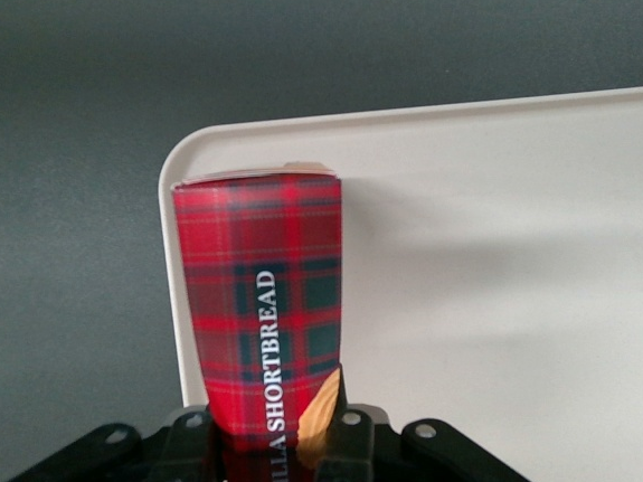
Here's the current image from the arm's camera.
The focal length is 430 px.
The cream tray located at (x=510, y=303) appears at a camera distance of 247 mm.
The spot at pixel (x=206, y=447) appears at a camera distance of 103 mm.
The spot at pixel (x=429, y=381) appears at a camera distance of 247 mm.
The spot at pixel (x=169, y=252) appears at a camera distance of 233 mm.
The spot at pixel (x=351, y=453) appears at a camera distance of 97 mm.
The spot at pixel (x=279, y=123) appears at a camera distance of 231 mm.
